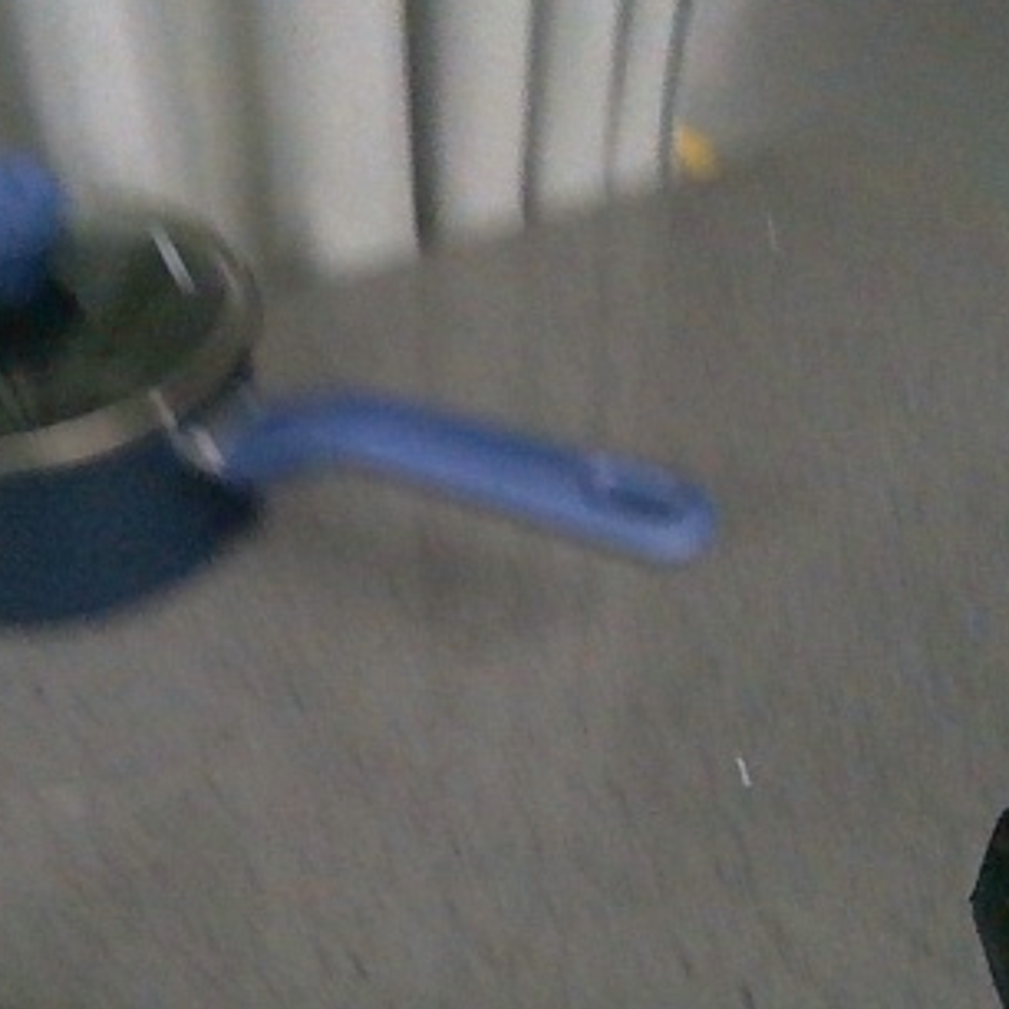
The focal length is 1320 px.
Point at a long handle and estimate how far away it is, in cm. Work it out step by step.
Position in the image: (595, 496)
Opposite edges: (211, 422), (713, 515)
Size in pixels = √((713 − 211)² + (515 − 422)²) = 511 px
Real size ≈ 17.2 cm
Distance from the camera = focal length × real size / size in pixels = 1320 × 17.2 / 511 = 44.4 cm
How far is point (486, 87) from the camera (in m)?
0.626
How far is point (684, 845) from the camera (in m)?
0.408
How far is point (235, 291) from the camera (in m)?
0.511
